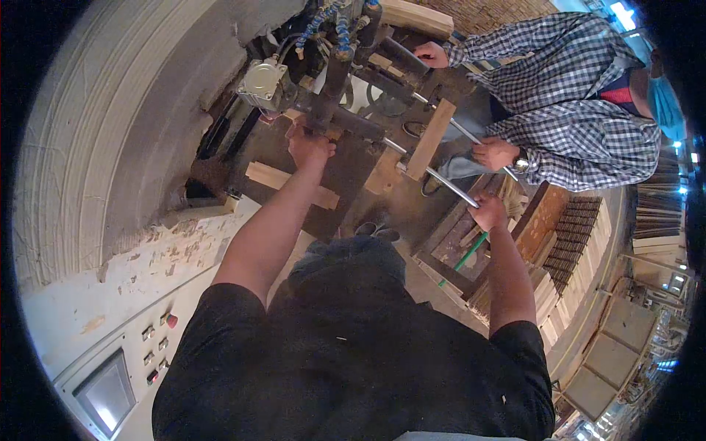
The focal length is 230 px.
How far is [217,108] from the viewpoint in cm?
66.6

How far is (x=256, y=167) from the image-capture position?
1.671 ft

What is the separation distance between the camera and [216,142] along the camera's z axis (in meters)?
0.692

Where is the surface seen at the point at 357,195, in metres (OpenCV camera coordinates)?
(-0.004, -0.168, 1.379)

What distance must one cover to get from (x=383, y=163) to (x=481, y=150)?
29.4cm

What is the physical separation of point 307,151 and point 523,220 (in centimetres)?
81.4

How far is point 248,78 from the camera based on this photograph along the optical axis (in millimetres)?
317

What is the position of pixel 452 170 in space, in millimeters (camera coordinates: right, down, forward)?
(558, -311, 1225)

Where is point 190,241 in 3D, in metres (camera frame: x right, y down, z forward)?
(-0.378, 0.041, 0.404)

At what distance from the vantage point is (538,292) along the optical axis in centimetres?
49.6

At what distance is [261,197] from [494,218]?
608 millimetres

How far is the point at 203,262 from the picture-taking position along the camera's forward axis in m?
0.520

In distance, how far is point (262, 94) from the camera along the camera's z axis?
0.329 metres

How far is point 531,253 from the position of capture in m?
0.702

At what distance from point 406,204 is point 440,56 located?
999 mm

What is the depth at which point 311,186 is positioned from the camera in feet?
1.427

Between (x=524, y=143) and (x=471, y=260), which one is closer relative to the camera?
(x=524, y=143)

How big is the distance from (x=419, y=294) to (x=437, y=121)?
1.254 m

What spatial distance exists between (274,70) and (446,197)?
4.219ft
